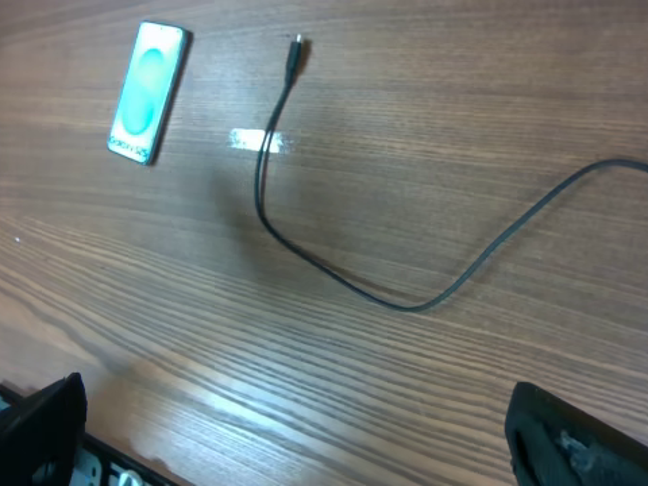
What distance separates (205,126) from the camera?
429mm

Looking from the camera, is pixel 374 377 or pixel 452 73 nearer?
pixel 452 73

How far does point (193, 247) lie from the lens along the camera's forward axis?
432mm

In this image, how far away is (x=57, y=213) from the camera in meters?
0.519

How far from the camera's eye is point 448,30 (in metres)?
0.337

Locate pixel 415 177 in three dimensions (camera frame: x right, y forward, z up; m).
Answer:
(0.070, 0.346, 0.051)

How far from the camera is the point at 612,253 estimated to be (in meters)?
0.295

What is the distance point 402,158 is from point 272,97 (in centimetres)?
13.7

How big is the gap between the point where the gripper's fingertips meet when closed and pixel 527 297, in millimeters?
265

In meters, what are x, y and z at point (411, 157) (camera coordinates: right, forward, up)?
(0.068, 0.347, 0.067)

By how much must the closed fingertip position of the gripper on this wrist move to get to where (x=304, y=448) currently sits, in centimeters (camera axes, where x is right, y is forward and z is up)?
(-1.1, 28.7, -14.5)

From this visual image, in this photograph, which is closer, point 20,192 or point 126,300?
point 126,300

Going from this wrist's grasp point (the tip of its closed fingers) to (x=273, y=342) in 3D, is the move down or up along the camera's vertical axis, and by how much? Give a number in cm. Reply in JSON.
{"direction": "down", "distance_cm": 5.5}

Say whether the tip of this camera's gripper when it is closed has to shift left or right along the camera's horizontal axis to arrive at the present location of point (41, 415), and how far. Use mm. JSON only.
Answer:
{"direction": "left", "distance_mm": 45}

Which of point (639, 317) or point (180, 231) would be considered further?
point (180, 231)

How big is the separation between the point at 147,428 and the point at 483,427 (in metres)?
0.337

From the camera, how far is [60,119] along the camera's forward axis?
0.522 meters

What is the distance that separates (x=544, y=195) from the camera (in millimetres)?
310

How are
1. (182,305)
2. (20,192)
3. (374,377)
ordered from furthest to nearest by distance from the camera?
(20,192), (182,305), (374,377)

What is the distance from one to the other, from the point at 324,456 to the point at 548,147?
0.982 feet

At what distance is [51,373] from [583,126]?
23.85 inches

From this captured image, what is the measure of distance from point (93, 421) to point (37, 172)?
31.9 centimetres

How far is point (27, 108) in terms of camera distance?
0.549 m

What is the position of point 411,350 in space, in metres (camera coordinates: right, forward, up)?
(0.067, 0.346, -0.084)

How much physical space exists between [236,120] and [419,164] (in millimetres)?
180

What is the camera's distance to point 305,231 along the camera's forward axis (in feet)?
1.257

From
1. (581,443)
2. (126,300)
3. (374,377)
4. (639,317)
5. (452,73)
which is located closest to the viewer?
(581,443)
